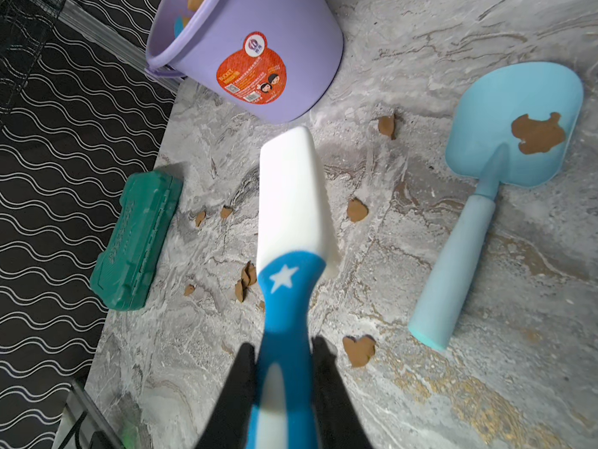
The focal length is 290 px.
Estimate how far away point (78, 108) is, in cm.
68.2
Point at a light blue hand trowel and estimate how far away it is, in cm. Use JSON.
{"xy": [517, 111], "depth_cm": 21.3}
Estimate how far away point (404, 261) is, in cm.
24.3
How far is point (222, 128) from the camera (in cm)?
54.3
